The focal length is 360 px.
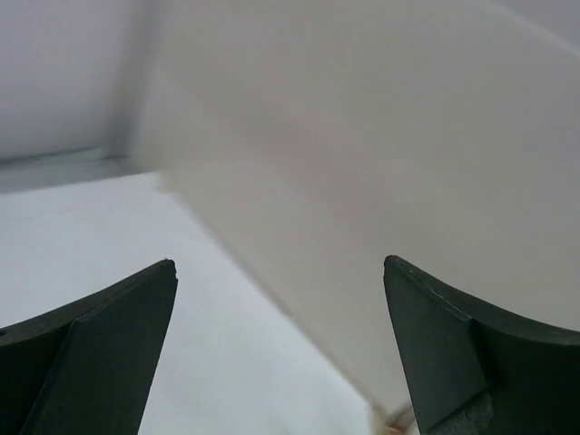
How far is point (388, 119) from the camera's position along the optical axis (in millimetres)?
483

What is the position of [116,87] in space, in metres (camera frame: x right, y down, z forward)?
(-0.364, -0.272, 0.751)

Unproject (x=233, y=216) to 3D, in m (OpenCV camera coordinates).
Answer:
(-0.112, -0.002, 0.718)

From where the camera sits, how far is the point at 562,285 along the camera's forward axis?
1.339 ft

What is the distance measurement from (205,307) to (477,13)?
0.530 meters

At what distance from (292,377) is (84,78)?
665 mm

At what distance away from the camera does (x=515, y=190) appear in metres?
0.413

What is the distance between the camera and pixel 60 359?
7.5 centimetres

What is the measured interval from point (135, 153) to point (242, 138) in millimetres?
281

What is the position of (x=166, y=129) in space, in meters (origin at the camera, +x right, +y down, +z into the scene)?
(-0.268, -0.191, 0.780)

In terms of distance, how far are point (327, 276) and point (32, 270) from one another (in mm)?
434

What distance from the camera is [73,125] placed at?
744 mm

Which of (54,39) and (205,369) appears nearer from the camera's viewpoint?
(205,369)

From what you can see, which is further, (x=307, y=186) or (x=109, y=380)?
(x=307, y=186)

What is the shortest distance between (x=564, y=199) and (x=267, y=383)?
1.462ft

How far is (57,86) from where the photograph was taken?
0.661m

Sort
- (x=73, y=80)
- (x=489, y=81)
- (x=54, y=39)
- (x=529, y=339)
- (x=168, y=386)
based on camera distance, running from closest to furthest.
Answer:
(x=529, y=339)
(x=489, y=81)
(x=168, y=386)
(x=54, y=39)
(x=73, y=80)

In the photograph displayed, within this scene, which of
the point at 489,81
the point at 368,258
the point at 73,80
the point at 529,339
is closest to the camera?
the point at 529,339

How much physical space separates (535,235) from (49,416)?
0.478 m

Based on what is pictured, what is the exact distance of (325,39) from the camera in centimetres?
50.9

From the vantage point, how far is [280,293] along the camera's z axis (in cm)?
65.6

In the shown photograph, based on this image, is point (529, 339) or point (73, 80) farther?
point (73, 80)

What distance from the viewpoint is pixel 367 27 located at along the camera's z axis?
46.9 centimetres
